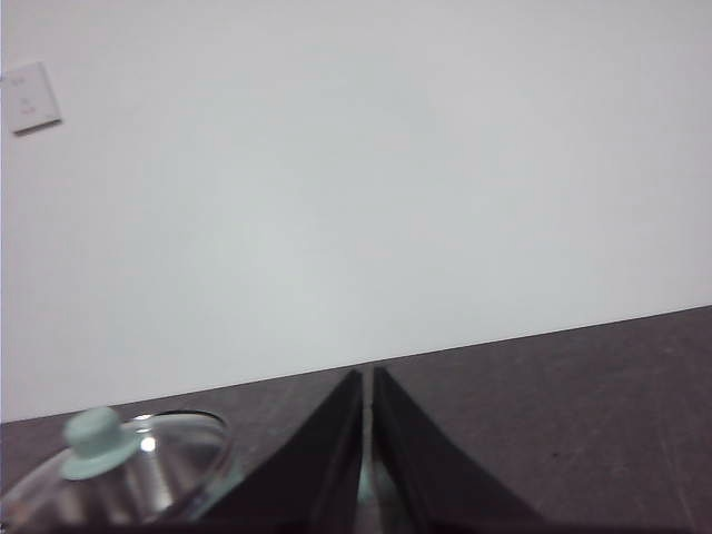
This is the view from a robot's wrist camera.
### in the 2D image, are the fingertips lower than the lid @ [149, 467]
no

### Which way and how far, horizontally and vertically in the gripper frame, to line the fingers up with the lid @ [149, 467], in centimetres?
15 centimetres left, 18 centimetres down

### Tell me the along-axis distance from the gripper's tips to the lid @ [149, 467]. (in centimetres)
17 centimetres

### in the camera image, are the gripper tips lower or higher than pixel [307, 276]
lower

